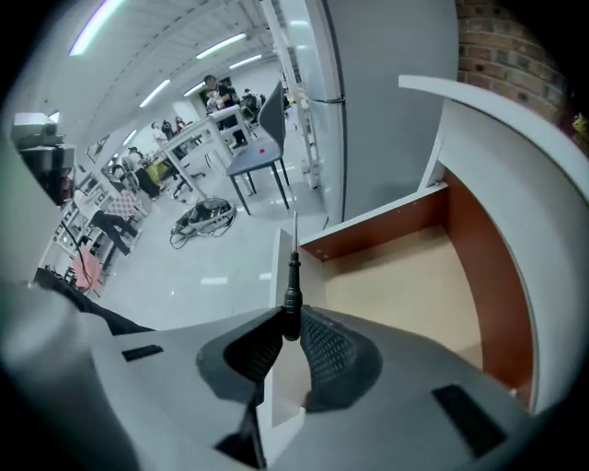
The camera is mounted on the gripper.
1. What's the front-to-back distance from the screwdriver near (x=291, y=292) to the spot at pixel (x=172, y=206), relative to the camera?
166.1 cm.
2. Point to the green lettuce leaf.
No green lettuce leaf in view, so I can't say.
